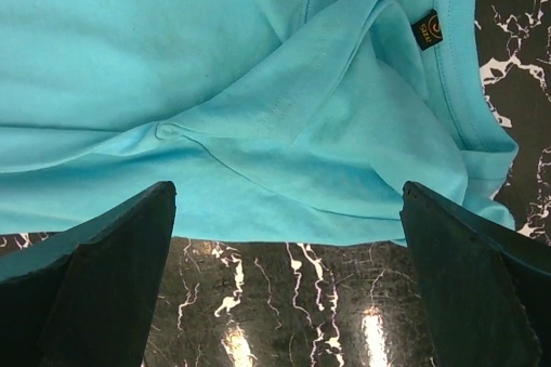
is it lined up with the shirt at (211, 14) within 20mm or not
Return a boolean. false
How far is the shirt at (211, 14) beyond where the jaws currently end, along the gripper axis? Give it in mm. Use a full sentence. The gripper's remaining advance to be level with the shirt at (211, 14) is 124mm.
